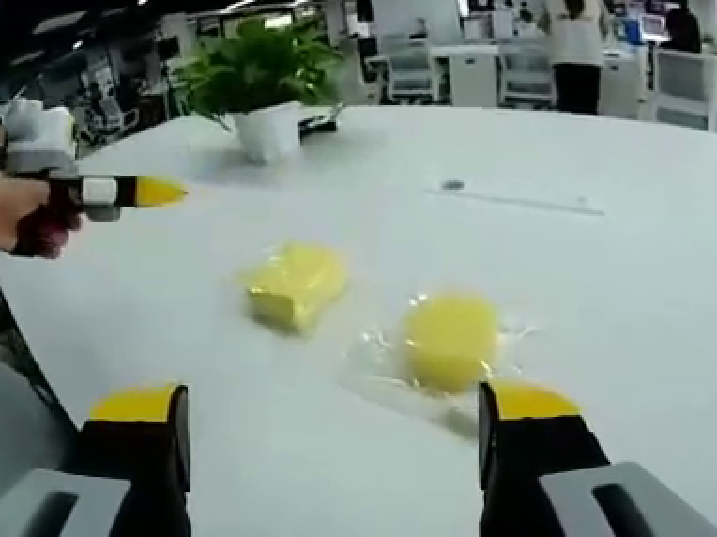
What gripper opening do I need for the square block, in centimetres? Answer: 10.3 cm
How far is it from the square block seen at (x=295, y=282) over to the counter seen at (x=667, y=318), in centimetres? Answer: 38.0 cm
